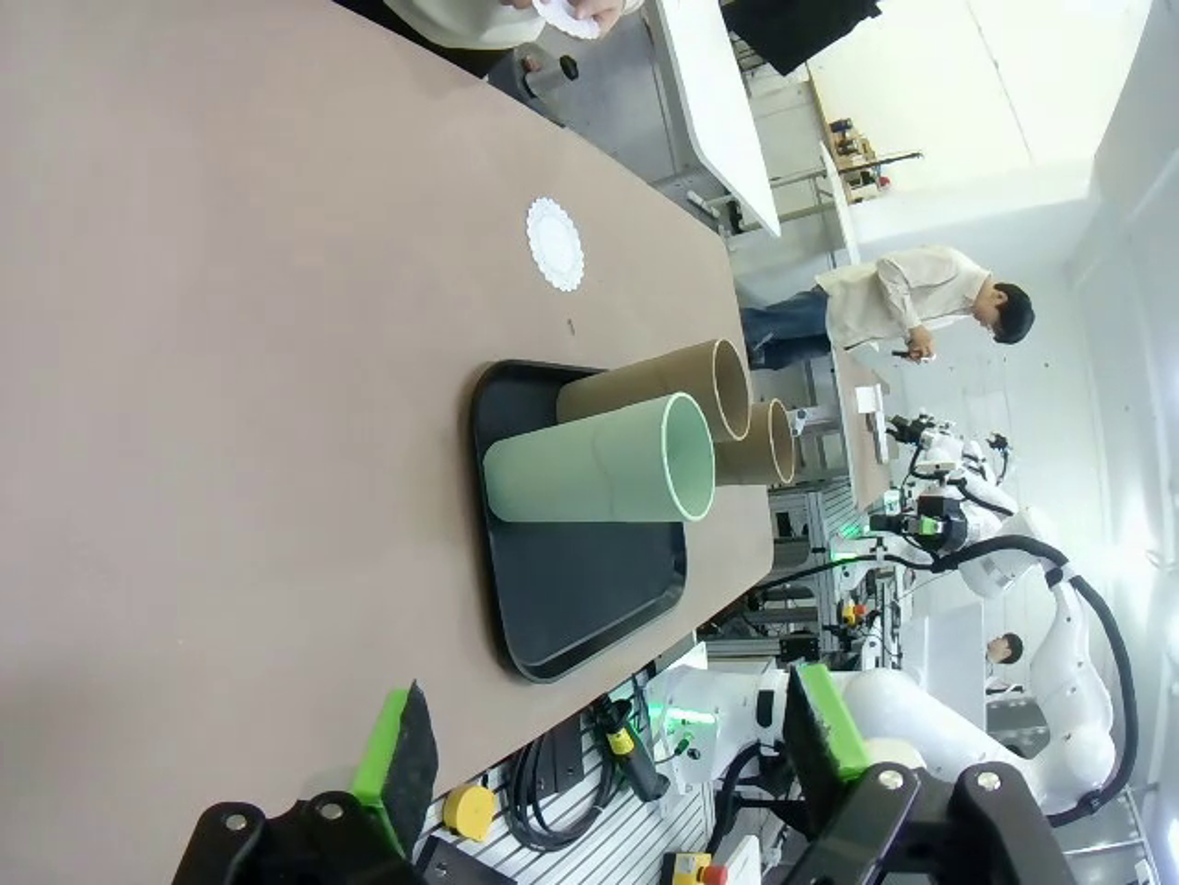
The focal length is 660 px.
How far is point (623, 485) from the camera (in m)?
0.427
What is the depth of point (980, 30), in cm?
386.0
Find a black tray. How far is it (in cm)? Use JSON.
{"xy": [575, 585], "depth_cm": 58.8}
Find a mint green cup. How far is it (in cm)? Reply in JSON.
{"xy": [636, 461], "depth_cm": 41.9}
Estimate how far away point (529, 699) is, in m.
0.511
